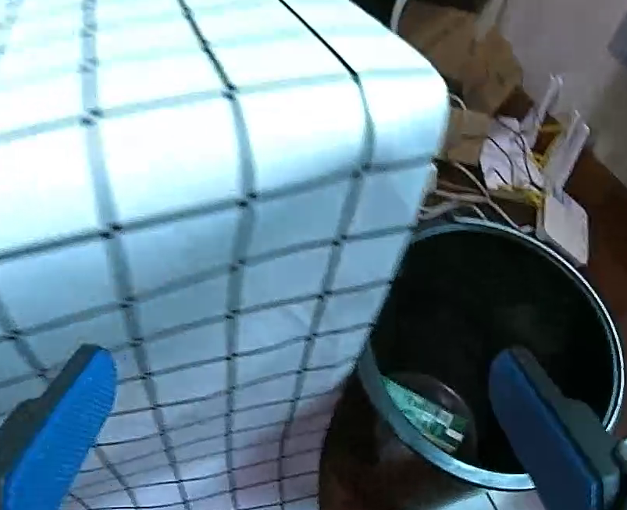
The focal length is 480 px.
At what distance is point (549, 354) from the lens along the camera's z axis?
1.415 feet

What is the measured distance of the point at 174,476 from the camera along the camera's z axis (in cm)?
35.6

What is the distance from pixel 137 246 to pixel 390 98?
0.103 m

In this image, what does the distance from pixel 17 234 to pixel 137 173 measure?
0.042 m

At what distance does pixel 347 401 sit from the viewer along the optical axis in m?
0.386

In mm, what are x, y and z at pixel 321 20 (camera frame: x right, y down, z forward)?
(4, -105, 195)

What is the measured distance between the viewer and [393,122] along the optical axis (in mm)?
168

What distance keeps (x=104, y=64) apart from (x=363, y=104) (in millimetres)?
99

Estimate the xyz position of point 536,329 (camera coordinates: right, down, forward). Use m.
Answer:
(0.226, 0.078, 0.442)

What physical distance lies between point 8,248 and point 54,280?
0.064ft

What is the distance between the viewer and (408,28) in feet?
2.991

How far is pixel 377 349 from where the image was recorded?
1.673ft

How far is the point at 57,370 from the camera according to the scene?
0.178m

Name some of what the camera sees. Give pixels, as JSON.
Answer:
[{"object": "bin", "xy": [607, 308]}]

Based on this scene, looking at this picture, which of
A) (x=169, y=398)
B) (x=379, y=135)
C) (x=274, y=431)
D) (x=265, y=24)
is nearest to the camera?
(x=379, y=135)

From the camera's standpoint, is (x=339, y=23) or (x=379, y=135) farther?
(x=339, y=23)

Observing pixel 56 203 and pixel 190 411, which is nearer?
pixel 56 203

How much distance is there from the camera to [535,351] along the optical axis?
0.450m
